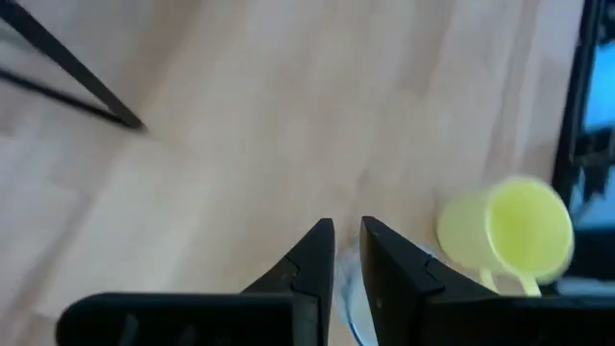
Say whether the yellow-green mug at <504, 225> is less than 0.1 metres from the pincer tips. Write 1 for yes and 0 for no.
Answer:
0
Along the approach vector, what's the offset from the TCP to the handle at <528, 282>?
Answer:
The handle at <528, 282>: 11.8 centimetres.
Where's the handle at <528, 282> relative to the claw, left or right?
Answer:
Right, no doubt.
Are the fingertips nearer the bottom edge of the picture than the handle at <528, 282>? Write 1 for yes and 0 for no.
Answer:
0.
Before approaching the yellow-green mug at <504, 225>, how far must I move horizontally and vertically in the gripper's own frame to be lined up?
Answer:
Move 19.1 centimetres right and 10.1 centimetres down.
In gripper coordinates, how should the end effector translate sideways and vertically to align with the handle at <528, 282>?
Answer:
Go 17.4 centimetres right and 11.7 centimetres down.
